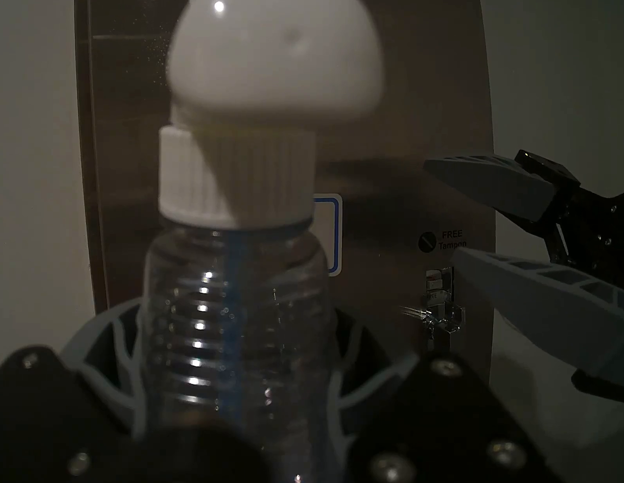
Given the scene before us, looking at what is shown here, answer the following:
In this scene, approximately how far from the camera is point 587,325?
12.8 cm

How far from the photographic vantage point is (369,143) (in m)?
0.276

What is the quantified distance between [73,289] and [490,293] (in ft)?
0.894

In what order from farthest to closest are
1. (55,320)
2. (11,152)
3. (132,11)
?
(55,320) > (11,152) > (132,11)

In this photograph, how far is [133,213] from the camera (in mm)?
226

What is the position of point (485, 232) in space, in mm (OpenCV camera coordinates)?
(142, -6, 325)

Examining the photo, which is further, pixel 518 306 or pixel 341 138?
pixel 341 138

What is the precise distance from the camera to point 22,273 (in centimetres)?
25.0

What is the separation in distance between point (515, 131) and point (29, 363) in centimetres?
44.1

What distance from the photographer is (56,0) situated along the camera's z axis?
0.222 metres

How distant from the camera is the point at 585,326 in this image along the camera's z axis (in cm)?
12.9

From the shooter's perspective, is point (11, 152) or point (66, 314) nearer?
point (11, 152)

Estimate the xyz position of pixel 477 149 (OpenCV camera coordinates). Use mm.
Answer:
(133, -71, 310)

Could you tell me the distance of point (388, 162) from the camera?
0.283 m

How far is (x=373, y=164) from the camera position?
279 millimetres

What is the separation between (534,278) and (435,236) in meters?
0.178

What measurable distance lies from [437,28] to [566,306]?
239mm
